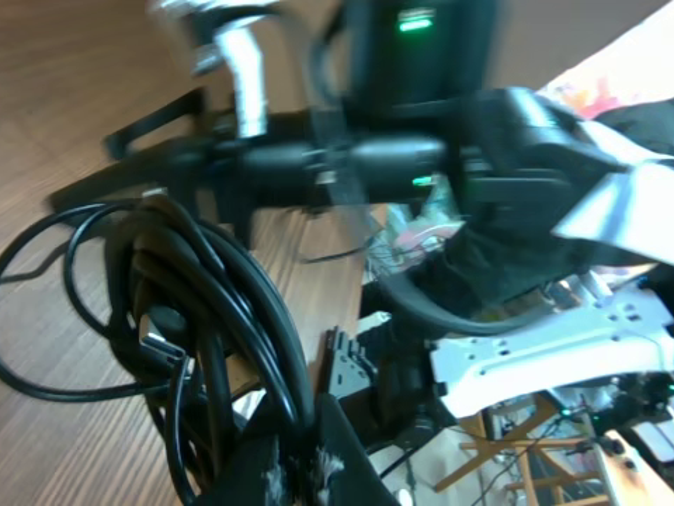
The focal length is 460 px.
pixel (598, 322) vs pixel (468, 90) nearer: Pixel (468, 90)
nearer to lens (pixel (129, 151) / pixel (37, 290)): Pixel (129, 151)
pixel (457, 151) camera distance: 24.4 cm
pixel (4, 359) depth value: 31.3 cm
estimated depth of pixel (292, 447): 8.0 cm
